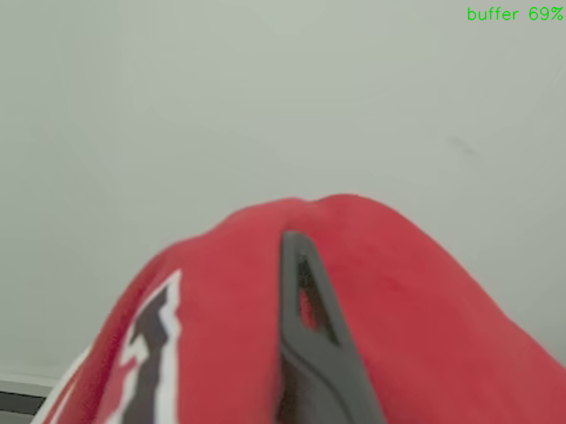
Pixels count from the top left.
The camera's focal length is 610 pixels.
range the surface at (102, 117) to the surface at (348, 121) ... 11 inches
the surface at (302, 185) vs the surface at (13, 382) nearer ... the surface at (302, 185)
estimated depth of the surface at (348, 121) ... 25 inches
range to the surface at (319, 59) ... 24 inches
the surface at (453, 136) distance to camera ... 24 inches
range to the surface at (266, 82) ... 25 inches
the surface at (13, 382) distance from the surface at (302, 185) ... 22 inches
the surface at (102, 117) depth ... 27 inches
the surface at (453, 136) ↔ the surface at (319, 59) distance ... 6 inches
